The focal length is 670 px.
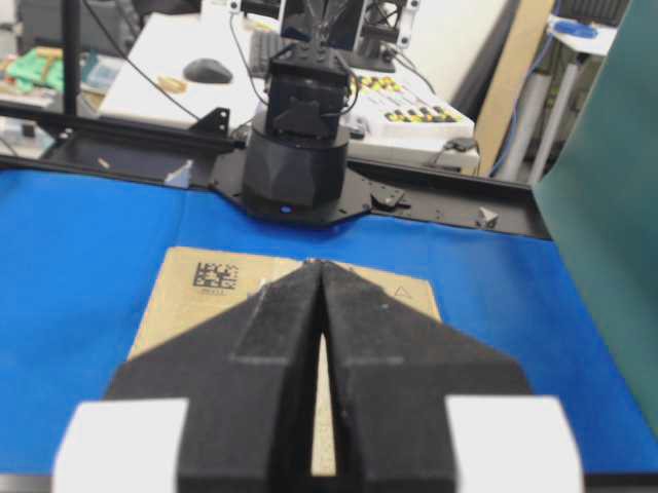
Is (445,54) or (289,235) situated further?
(445,54)

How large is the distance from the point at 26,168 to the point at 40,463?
0.47 m

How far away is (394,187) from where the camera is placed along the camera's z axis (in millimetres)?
934

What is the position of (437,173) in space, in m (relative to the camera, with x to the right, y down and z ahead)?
(0.167, -0.122, 0.988)

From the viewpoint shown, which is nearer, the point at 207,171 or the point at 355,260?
the point at 355,260

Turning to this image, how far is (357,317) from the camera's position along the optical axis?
98 mm

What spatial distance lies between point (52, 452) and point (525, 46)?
2820mm

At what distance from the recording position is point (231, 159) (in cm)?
88.4

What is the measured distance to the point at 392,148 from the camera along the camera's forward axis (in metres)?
1.22

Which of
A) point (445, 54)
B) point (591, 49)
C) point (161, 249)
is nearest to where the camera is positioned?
point (161, 249)

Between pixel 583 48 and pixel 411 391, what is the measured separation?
9.363 ft

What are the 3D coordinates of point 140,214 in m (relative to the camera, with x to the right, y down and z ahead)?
(-0.209, -0.046, 0.755)

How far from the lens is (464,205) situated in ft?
3.08

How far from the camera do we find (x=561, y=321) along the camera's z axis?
713 millimetres

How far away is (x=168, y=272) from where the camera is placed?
0.48 metres

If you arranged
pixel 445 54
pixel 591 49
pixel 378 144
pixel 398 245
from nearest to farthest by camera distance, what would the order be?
pixel 398 245 → pixel 378 144 → pixel 591 49 → pixel 445 54

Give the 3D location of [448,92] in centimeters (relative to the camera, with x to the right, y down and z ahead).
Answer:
(56.8, -74.3, 305.4)

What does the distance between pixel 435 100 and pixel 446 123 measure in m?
0.16

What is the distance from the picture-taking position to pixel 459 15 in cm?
289.3

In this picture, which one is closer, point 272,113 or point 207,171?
point 272,113

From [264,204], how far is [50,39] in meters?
2.62

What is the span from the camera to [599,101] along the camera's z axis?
0.84m

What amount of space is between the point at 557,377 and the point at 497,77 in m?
2.55
